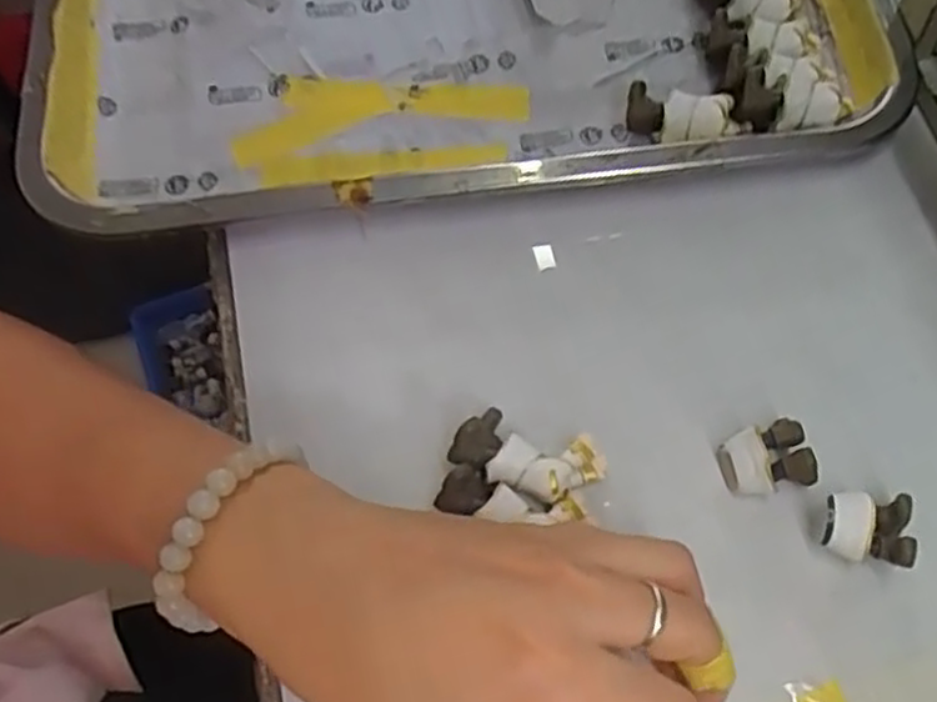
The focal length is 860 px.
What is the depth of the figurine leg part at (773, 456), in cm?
28.8
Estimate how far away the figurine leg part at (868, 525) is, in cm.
27.9
